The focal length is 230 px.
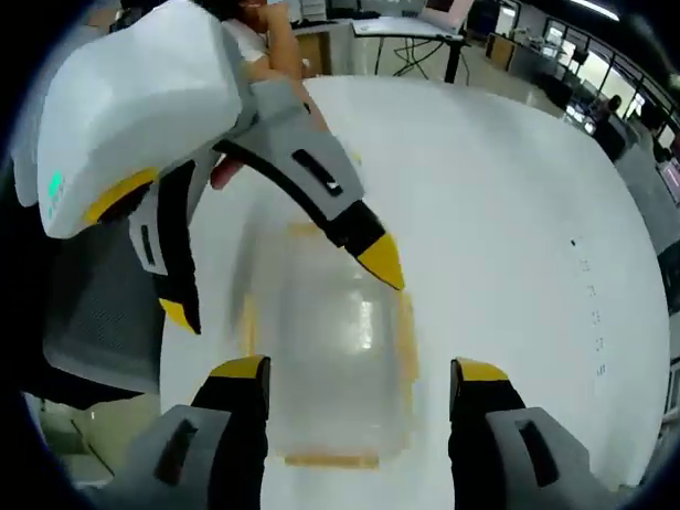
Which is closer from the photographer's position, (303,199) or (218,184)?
(303,199)

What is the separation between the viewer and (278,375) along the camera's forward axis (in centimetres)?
19.9

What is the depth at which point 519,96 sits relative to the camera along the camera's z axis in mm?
1935

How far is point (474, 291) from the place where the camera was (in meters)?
0.218

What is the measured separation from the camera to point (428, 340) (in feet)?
0.662

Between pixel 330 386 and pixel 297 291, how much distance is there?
0.328 feet

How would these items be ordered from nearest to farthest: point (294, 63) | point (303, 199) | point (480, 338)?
point (303, 199)
point (480, 338)
point (294, 63)

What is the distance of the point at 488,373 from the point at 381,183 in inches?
10.09

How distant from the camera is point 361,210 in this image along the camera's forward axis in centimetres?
10.5

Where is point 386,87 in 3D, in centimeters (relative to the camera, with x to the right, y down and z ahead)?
(10.2, -38.7, 43.2)

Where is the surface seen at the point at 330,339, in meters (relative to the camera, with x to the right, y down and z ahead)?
(-0.009, 0.079, 0.211)

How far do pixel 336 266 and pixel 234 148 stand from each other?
0.579ft

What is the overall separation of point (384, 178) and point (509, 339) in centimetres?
24.9

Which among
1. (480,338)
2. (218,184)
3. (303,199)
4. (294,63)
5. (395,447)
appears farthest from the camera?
(294,63)

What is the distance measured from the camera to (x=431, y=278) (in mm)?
229

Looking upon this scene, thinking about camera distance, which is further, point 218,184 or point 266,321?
point 266,321

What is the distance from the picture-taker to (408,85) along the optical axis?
440mm

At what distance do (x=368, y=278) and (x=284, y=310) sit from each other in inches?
3.58

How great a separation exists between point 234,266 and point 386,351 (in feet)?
0.625

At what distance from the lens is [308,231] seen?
0.873 feet

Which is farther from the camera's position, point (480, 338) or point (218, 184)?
point (480, 338)

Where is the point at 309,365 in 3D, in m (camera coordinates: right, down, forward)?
(-0.029, 0.104, 0.201)

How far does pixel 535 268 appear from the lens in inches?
8.65
